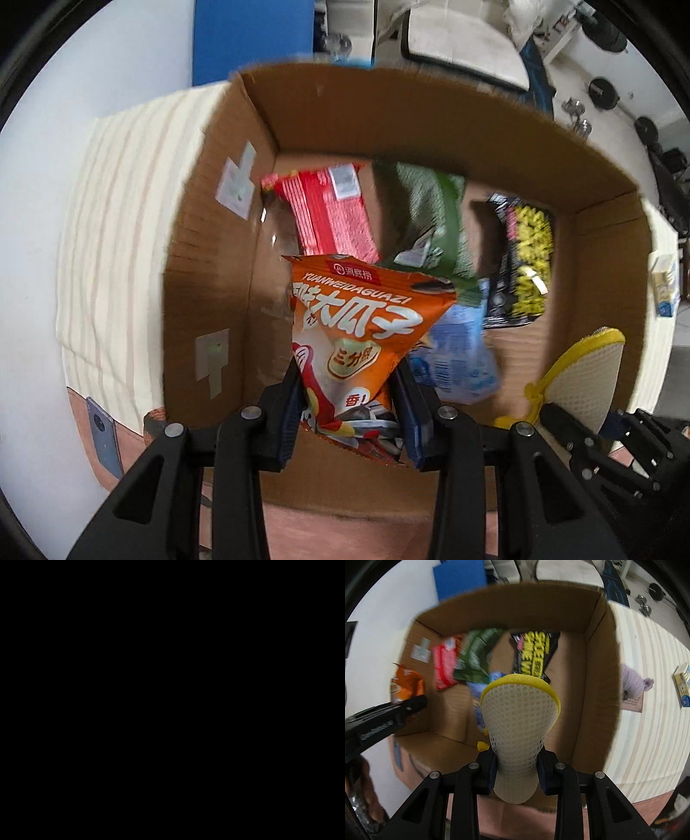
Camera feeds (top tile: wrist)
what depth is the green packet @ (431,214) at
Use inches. Roughly 6.0 in.
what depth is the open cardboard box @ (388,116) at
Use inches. Roughly 5.5 in.
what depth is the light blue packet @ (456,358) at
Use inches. Roughly 6.6 in.
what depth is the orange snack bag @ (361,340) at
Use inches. Roughly 3.4 in.
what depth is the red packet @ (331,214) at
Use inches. Roughly 6.6 in.
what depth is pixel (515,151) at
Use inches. Roughly 5.6 in.
